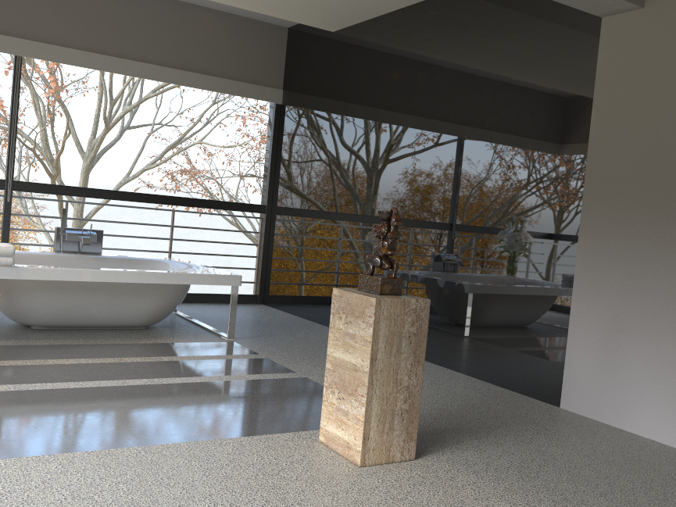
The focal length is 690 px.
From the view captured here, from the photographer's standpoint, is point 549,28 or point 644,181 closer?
point 644,181

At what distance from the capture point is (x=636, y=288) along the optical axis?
150 inches

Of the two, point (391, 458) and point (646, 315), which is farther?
point (646, 315)

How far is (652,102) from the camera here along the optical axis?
3.79 m

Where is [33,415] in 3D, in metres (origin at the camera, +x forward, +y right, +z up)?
(3.06, -1.36, -0.73)

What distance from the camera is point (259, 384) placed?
403 centimetres

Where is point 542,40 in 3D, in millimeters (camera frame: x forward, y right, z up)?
(4450, 1304, 1360)

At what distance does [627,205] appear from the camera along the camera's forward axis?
3.89m

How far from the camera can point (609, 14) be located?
402 cm

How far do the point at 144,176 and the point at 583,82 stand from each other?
226 inches

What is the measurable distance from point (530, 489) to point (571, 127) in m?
2.32

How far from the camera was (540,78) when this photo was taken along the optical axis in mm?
4451

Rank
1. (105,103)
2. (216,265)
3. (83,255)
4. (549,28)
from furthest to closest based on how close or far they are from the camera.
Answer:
(105,103) → (216,265) → (83,255) → (549,28)

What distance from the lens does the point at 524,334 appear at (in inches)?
175

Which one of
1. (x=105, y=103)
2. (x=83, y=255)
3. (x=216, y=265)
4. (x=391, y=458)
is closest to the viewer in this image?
(x=391, y=458)

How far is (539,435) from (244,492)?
68.8 inches

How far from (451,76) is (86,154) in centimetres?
1563

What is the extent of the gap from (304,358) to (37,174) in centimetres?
451

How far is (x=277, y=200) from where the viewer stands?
7410mm

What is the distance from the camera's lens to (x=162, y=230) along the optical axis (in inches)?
335

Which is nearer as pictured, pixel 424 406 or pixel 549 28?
pixel 424 406

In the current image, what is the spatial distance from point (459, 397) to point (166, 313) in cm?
244

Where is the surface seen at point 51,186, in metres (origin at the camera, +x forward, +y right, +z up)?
(6.29, -2.64, 0.62)
